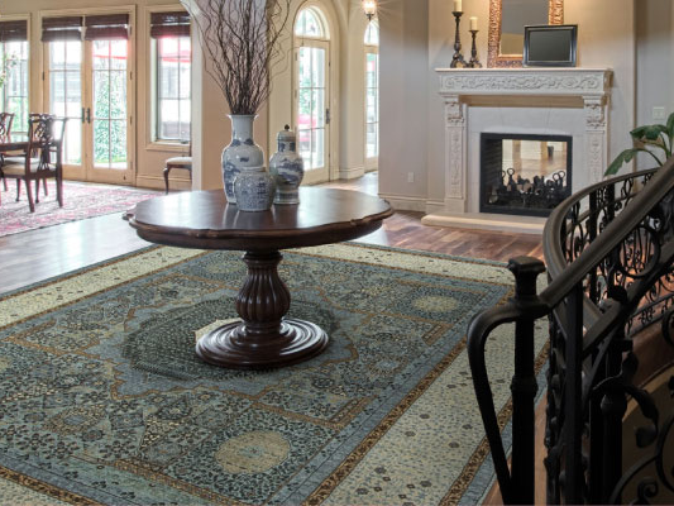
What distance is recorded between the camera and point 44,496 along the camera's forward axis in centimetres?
259

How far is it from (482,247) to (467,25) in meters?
2.36

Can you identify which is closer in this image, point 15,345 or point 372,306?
point 15,345

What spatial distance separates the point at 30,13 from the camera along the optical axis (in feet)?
36.9

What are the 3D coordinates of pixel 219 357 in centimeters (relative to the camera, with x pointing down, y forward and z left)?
(51, 386, 57)

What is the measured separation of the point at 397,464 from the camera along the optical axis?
9.44 ft

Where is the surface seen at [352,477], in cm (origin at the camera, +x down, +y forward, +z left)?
(78, 277, -5)

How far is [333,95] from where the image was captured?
11204 millimetres

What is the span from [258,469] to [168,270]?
10.4 ft

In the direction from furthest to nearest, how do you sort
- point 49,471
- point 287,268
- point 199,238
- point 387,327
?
point 287,268, point 387,327, point 199,238, point 49,471

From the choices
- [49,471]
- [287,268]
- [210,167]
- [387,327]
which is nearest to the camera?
[49,471]

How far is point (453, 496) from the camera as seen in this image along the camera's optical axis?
266 centimetres

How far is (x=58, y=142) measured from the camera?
8.92 meters

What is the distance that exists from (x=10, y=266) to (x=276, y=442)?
145 inches

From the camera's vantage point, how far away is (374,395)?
139 inches

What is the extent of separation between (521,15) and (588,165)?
1.55m

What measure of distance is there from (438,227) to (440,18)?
2.08 meters

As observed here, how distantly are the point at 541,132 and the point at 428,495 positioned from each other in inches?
221

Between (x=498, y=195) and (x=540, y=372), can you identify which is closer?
(x=540, y=372)

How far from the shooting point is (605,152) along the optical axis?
727 centimetres

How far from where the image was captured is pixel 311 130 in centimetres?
1078

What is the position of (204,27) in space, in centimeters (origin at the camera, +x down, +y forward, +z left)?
(-235, 823, 138)
